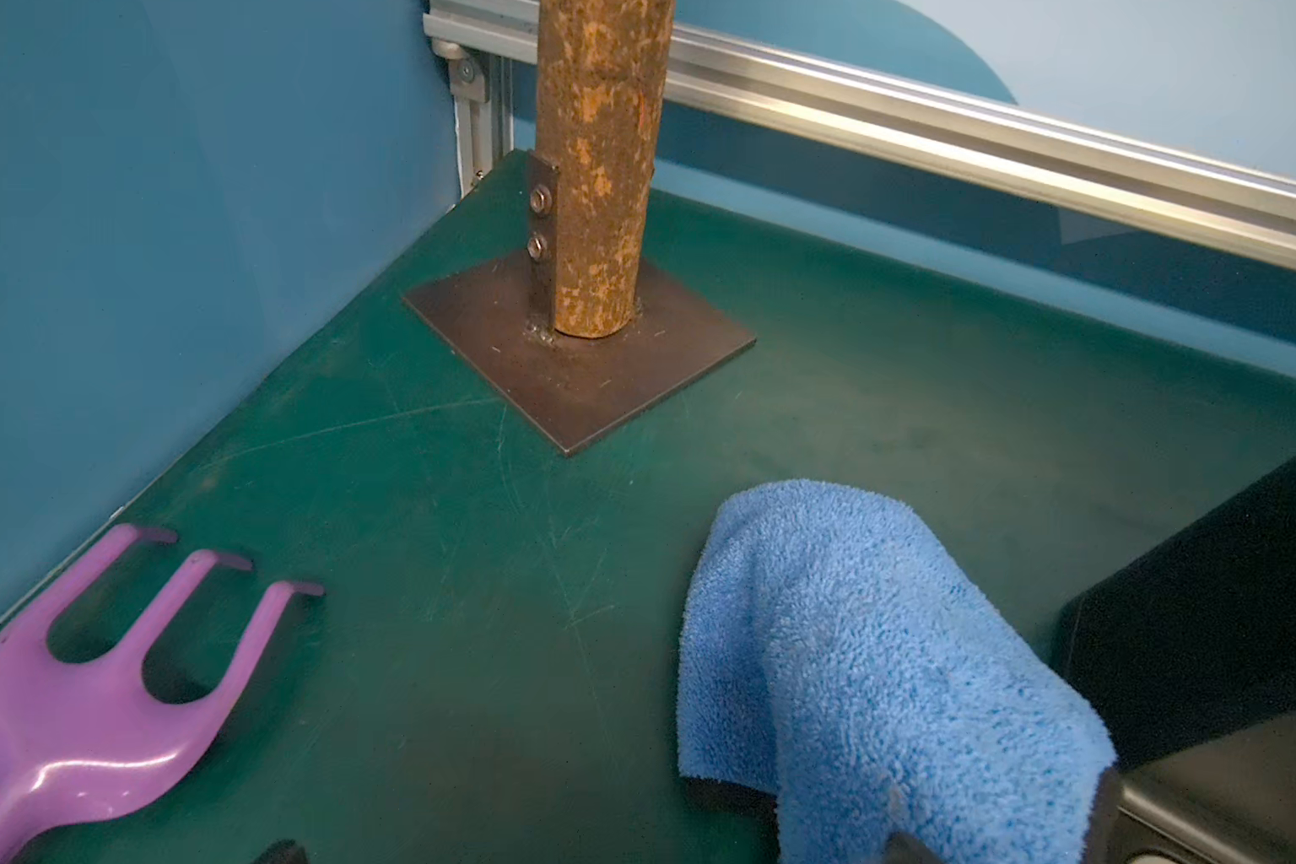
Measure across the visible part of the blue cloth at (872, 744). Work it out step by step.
Physical size ≈ 7.5 cm
Endpoints: (778, 830), (1007, 622)
Size in the image = √((1007 - 778)² + (830 - 622)²) = 309 px
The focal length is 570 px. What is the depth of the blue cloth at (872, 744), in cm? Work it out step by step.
Depth = focal length · physical size / size in the image = 570 · 7.5 / 309 = 13.8 cm
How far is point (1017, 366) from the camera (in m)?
0.32
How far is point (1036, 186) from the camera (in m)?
0.32
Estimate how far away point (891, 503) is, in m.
0.18
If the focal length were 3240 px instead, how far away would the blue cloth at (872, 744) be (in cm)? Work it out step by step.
Depth = focal length · physical size / size in the image = 3240 · 7.5 / 309 = 78.6 cm
